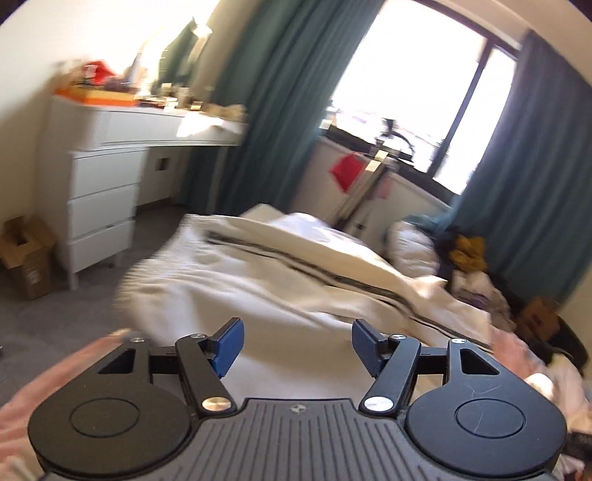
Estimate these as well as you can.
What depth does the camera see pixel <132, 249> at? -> Looks like 1364 mm.
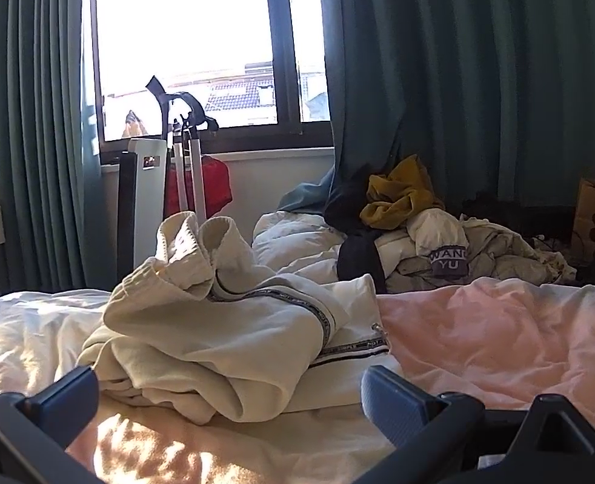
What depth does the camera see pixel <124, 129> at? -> Looks like 1829 mm.
